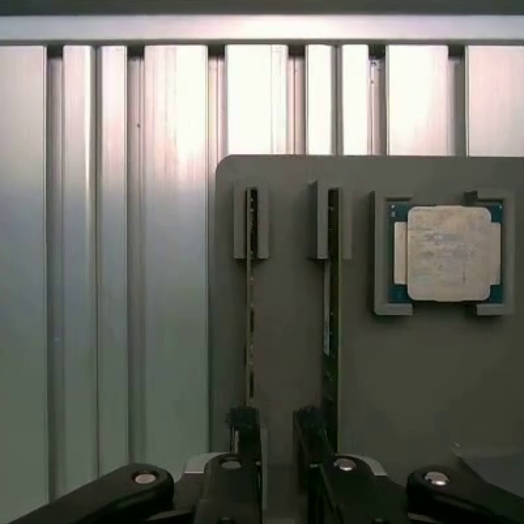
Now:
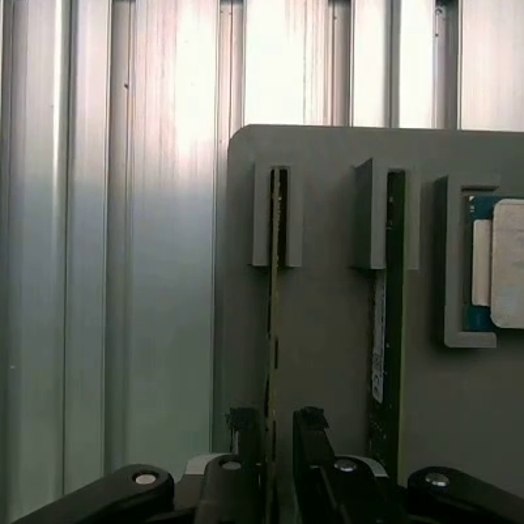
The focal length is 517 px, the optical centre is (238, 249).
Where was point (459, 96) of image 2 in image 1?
[387, 129]
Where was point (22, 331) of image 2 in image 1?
[65, 311]
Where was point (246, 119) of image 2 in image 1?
[228, 149]
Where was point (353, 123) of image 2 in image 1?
[309, 148]
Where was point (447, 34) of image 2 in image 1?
[380, 81]
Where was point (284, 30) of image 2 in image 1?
[255, 83]
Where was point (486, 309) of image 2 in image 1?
[404, 286]
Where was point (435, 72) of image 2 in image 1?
[369, 111]
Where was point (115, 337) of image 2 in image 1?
[134, 314]
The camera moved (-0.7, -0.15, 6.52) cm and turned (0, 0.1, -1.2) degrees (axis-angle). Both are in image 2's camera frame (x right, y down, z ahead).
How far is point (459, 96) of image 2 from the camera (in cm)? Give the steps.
In image 1: (387, 129)
Lens distortion: small
With the camera's turn undone = (387, 129) rotated by (0, -0.1, 1.2) degrees = (389, 132)
Parallax in x = 389 − 459 = -70 px
Pixels from centre = 389 − 238 = 151 px
Depth = (focal length × move right − pixels from centre × move ahead) / parallax = (517 × (-0.7) − 151 × 6.52) / (-70) = (-361.9 − 984.52) / (-70) = -1346.42 / (-70) = 19.2 cm
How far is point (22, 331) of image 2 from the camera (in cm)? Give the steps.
In image 1: (65, 311)
Lens distortion: small
With the camera's turn undone = (65, 311) rotated by (0, -0.1, 1.2) degrees = (63, 307)
Parallax in x = 63 − 22 = 41 px
Pixels from centre = 63 − 238 = -175 px
Depth = (focal length × move right − pixels from centre × move ahead) / parallax = (517 × (-0.7) − (-175) × 6.52) / 41 = (-361.9 − (-1141)) / 41 = 779.1 / 41 = 19.0 cm
